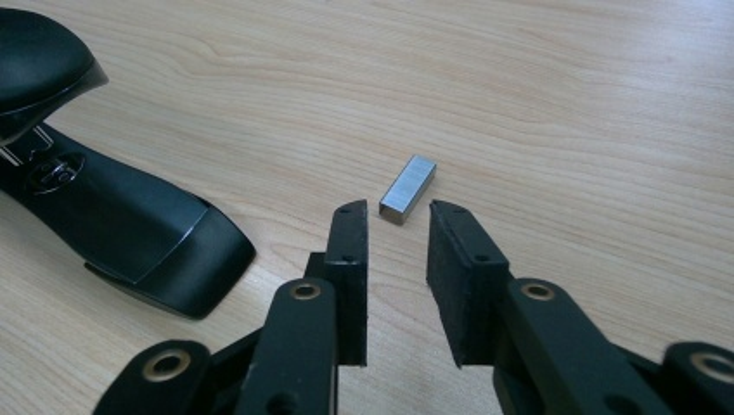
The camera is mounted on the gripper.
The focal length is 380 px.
The distance between the lens and point (681,142) is eight inches.
The z-distance from the camera to point (468,270) is three inches.
The distance from the camera to point (587,92) is nine inches.
The distance between the lens and point (419,369) is five inches.
From the lens, point (52,106) is about three inches away.
By my estimate, point (96,386) is five inches from the camera.
By my estimate, point (444,265) is three inches from the camera.
Between point (587,92) and point (96,386), the distance is eleven inches.
